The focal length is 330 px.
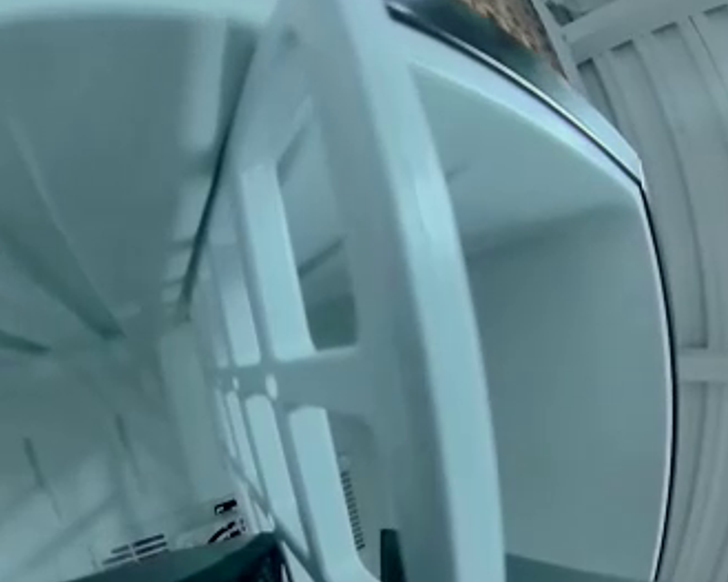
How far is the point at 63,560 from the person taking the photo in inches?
4.54

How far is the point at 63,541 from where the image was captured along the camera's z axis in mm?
120

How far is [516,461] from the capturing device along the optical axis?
158 millimetres

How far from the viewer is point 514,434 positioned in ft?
0.531

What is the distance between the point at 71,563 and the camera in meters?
0.118

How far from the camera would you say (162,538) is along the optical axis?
0.154m
